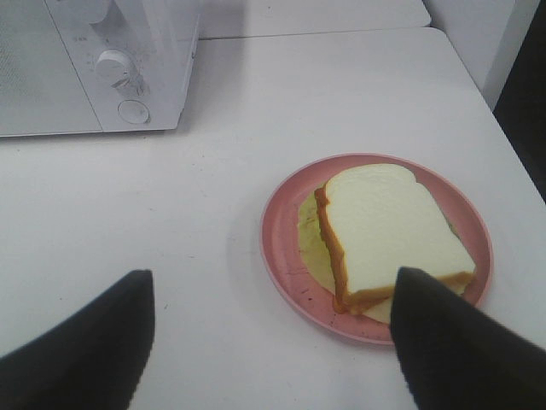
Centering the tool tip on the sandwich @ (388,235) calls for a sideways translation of 10 centimetres to the right.
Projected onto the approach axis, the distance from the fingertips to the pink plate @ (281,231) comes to 28 centimetres.
